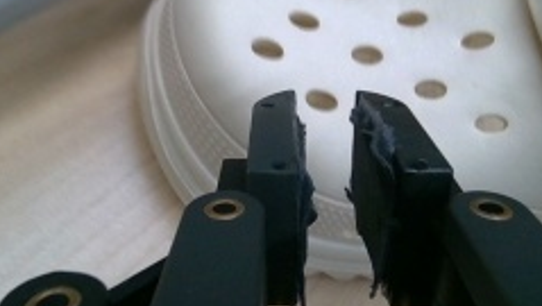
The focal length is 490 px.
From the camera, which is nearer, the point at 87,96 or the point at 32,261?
the point at 32,261

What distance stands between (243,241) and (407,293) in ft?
0.11

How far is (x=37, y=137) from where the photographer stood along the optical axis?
0.18 m

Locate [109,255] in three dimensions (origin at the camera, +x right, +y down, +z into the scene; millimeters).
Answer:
(-55, 35, 171)

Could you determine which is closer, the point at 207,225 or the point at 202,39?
the point at 207,225

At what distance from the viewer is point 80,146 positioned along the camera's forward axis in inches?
7.20

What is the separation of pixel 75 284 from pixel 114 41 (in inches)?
6.25

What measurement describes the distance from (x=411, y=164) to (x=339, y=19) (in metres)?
0.08

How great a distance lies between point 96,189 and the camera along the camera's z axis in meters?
0.18

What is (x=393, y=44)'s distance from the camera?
14.8 centimetres

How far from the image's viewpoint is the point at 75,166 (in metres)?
0.18

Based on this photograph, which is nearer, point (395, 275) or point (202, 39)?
point (395, 275)

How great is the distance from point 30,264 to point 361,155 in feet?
0.40

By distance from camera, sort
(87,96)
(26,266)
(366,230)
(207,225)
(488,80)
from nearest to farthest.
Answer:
(207,225) < (366,230) < (488,80) < (26,266) < (87,96)

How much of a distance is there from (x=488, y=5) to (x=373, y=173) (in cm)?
9.1

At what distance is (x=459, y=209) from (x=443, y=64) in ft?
0.26

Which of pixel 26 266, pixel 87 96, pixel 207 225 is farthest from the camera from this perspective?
pixel 87 96

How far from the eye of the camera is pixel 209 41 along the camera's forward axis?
137mm

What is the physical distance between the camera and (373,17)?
0.505ft

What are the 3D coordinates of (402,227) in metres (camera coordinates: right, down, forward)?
(0.021, 0.012, 0.081)

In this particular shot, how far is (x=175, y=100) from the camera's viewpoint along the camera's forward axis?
0.15 metres

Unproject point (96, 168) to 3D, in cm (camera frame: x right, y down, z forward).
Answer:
(-6.4, 0.6, 18.1)

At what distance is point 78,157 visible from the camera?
0.594 ft
